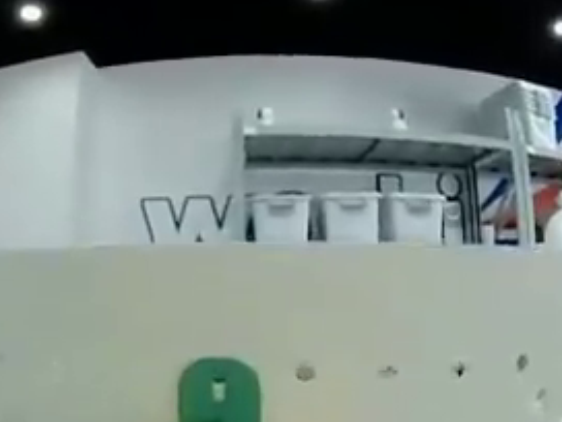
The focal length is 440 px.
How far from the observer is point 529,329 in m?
0.130

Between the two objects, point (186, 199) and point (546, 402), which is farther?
point (186, 199)

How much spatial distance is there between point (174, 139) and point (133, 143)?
10.33 inches

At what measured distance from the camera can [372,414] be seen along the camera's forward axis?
4.83 inches

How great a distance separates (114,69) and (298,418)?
2.982 meters

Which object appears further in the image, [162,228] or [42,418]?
[162,228]

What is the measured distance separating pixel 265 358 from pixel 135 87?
9.353 ft

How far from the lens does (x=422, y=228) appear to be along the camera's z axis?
2022 millimetres

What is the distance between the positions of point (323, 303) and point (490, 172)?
2992mm

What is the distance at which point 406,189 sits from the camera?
2.698 m

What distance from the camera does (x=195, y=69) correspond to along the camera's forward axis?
107.64 inches

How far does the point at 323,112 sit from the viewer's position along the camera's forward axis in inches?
107.99

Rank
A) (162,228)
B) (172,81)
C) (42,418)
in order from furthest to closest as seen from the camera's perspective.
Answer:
(172,81) → (162,228) → (42,418)

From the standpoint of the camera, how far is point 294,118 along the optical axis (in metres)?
2.718

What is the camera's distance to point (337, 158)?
8.216 ft

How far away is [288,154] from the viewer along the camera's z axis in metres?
2.373

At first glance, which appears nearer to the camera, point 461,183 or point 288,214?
point 288,214

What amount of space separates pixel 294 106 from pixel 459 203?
122.1 cm

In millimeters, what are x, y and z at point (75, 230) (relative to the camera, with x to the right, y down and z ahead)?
(-1168, 88, 2305)

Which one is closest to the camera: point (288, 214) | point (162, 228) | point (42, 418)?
point (42, 418)

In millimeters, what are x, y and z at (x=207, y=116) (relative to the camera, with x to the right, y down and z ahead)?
(-440, -596, 2675)

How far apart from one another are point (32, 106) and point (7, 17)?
82.4 cm

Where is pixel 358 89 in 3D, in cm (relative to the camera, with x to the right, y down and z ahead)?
(52.7, -80.4, 279.8)
